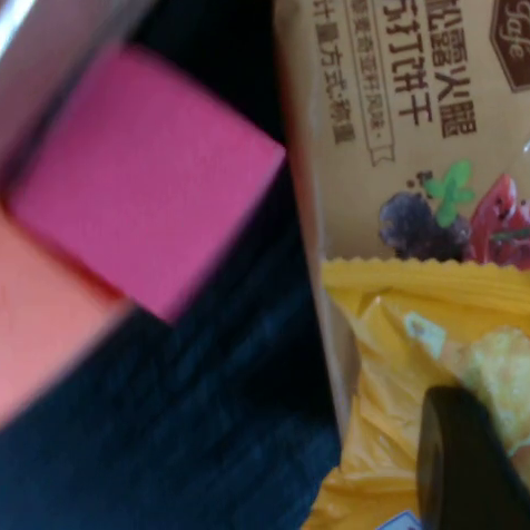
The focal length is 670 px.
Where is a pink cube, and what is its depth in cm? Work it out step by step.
Pixel: (140, 179)
Edges: (86, 267), (205, 90)
Size in pixels = sqrt((205 - 86)^2 + (267 - 90)^2) = 213 px
Physical size: about 3.8 cm
Distance from the camera = focal length * physical size / size in pixels = 670 * 3.8 / 213 = 12.0 cm
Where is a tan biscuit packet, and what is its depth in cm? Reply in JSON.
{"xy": [429, 129], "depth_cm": 12.7}
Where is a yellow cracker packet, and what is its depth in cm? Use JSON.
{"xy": [474, 353], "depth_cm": 10.7}
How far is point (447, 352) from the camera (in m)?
0.109
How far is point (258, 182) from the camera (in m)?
0.118
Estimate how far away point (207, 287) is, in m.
0.159
